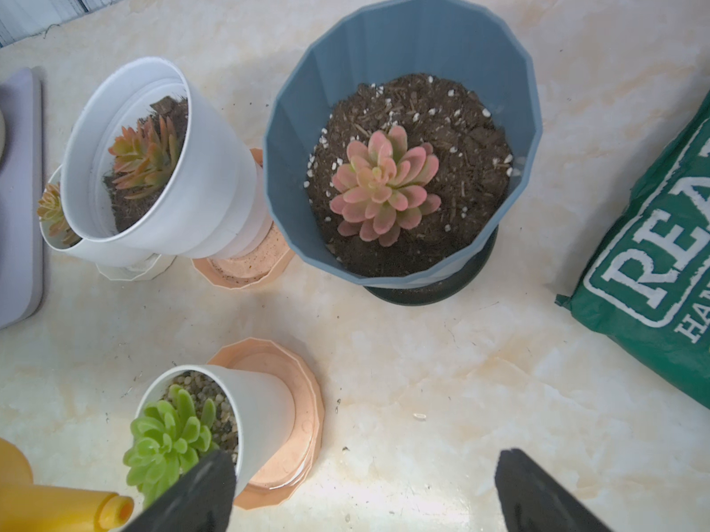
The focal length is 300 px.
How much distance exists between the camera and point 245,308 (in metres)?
0.302

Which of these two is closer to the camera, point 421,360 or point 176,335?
point 421,360

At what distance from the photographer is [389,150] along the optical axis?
161 millimetres

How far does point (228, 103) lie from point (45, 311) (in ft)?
1.154

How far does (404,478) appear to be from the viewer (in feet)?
0.742

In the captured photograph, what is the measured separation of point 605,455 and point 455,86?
243 millimetres

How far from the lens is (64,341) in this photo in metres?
0.383

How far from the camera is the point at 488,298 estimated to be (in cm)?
23.0

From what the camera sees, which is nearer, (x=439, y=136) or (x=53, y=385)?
(x=439, y=136)

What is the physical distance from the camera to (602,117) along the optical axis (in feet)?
0.743

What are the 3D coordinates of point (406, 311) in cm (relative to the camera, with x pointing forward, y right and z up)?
(25.0, 4.4, -3.7)

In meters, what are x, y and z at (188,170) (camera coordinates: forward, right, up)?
(0.194, -0.104, 0.055)

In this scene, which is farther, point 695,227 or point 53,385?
point 53,385

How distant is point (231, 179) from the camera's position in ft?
0.744

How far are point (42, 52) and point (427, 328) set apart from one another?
28.49 inches

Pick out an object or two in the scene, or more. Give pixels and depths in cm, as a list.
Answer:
- blue pot (405, 41): 16.9 cm
- green bag (704, 257): 17.2 cm
- green succulent (165, 437): 17.2 cm

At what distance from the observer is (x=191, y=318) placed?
323mm

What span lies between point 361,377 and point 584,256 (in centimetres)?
19.4
